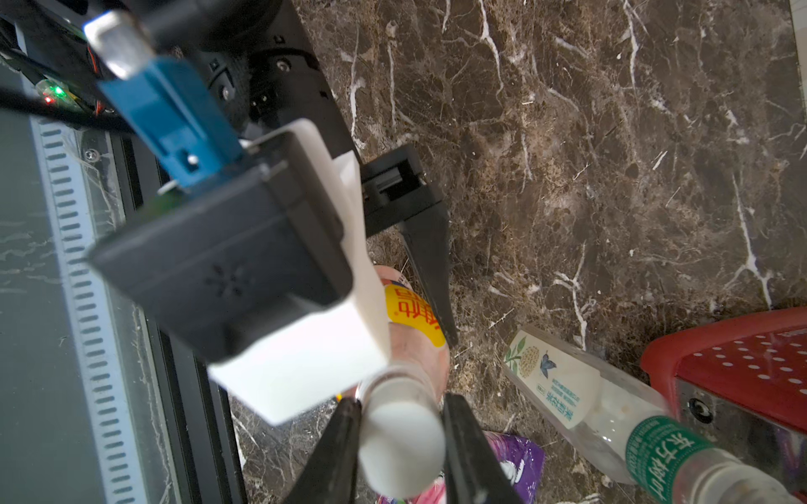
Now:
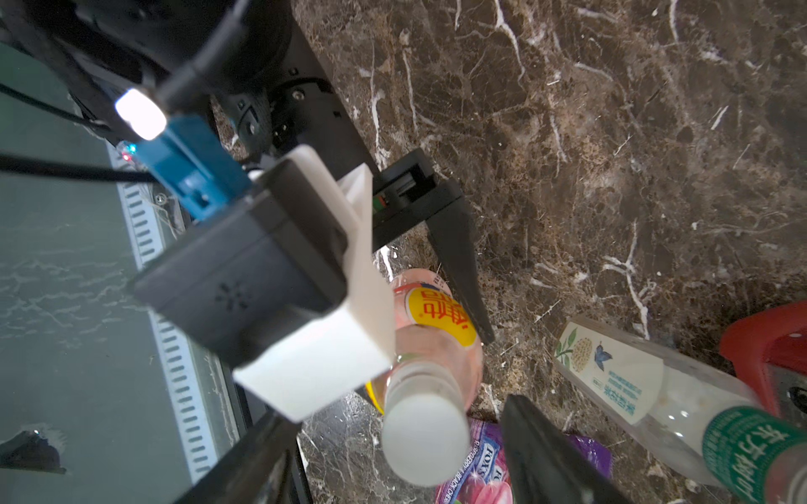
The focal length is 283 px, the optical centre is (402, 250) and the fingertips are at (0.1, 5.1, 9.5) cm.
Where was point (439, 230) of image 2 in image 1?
[418, 231]
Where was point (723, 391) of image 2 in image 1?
[646, 402]
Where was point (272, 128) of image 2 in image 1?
[250, 97]
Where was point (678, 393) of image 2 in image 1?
[609, 402]
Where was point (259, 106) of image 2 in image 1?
[236, 70]
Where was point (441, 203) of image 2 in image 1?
[423, 204]
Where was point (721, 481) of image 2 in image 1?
[638, 482]
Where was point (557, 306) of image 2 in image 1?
[510, 314]
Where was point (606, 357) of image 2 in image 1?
[550, 365]
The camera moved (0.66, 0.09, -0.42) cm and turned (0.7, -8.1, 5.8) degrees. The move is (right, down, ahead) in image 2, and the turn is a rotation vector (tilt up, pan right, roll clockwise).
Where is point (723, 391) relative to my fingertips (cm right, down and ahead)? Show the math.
Same point in image 1: (646, 402)
Lens distortion: small
Without the rotation = (646, 402) rotated by (-0.7, 8.1, -5.8) degrees = (746, 399)
Parallax in x = 746 - 723 = 23 px
Pixels from centre = 746 - 402 = 344 px
Depth = (focal length · move right - pixels from centre · move ahead) / parallax = (283 · 0.66 - 344 · (-0.42)) / 23 = (186.78 - (-144.48)) / 23 = 331.26 / 23 = 14.4 cm
Right of the camera ≈ 16.4 cm
Down from the camera ≈ 6.7 cm
From the fingertips = (right, down, depth) - fingertips = (16.4, 6.7, 14.4) - (0.1, 5.1, 9.5) = (16.3, 1.6, 4.9) cm
Would closing now pinch that exact spot? no
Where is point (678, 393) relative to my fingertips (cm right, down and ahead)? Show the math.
Same point in image 1: (609, 402)
Lens distortion: small, but non-square pixels can throw off triangulation
Depth ≈ 16.3 cm
Right of the camera ≈ 16.0 cm
Down from the camera ≈ 7.7 cm
From the fingertips = (right, down, depth) - fingertips = (16.0, 7.7, 16.3) - (0.1, 5.1, 9.5) = (15.9, 2.6, 6.8) cm
Would closing now pinch that exact spot? no
